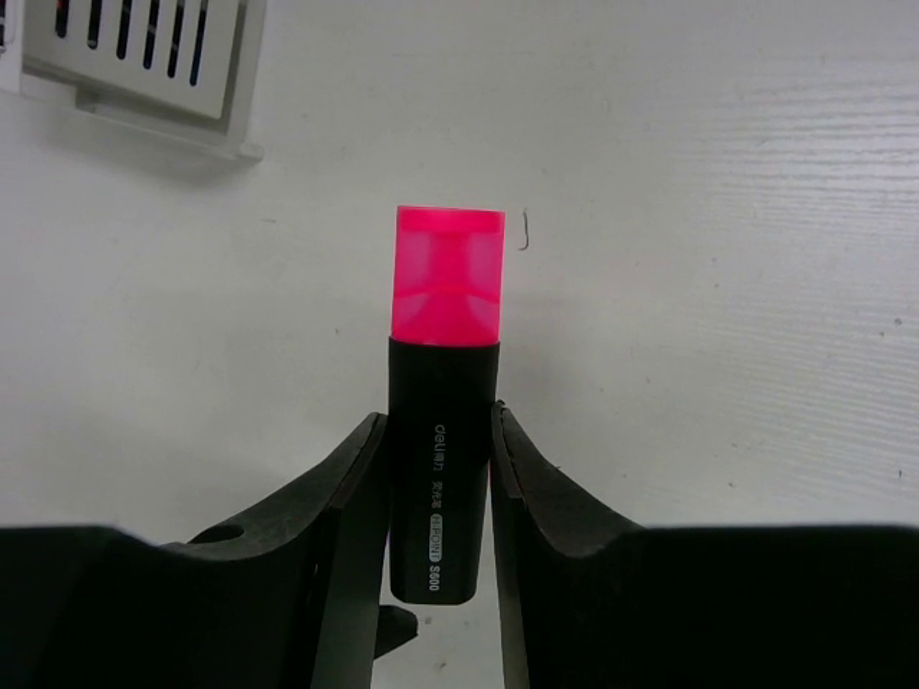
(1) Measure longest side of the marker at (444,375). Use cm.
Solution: ~10.3 centimeters
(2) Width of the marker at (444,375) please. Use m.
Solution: ~0.025 meters
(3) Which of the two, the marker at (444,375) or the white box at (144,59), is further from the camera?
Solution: the white box
